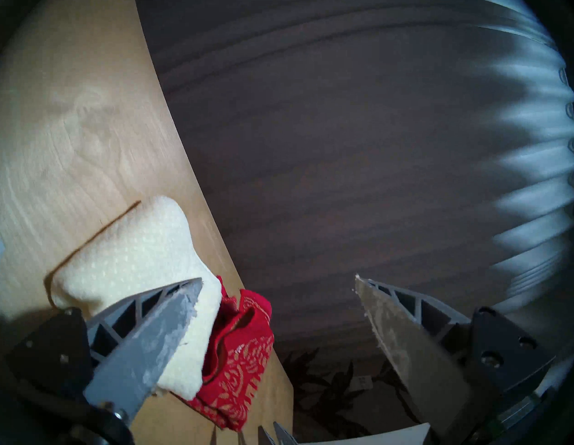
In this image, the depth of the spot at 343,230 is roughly 105cm.
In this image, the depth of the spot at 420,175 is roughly 95cm.
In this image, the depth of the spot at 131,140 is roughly 27cm.
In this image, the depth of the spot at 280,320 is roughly 129cm.
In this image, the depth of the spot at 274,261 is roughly 114cm.
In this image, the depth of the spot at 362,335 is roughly 134cm.
